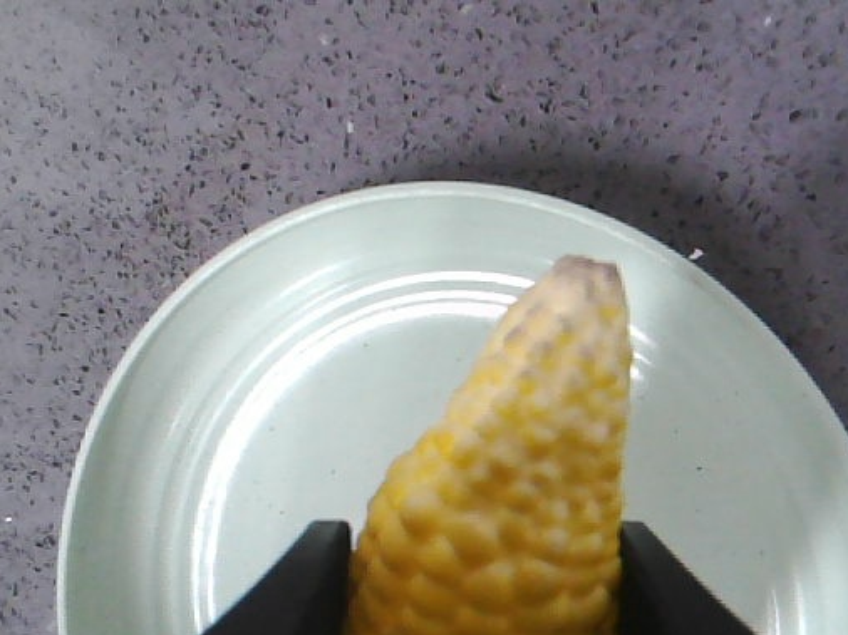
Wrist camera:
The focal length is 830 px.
Operator: how far left or right do the fingers have to go to be in line with the cream plate
In millimetres, please. A rough figure will do. Use a full sentence.
Robot: The off-center distance of the cream plate from the gripper centerline is 56 mm to the left.
Operator: Going 66 mm along the direction the fingers point: short of the cream plate still?
Robot: yep
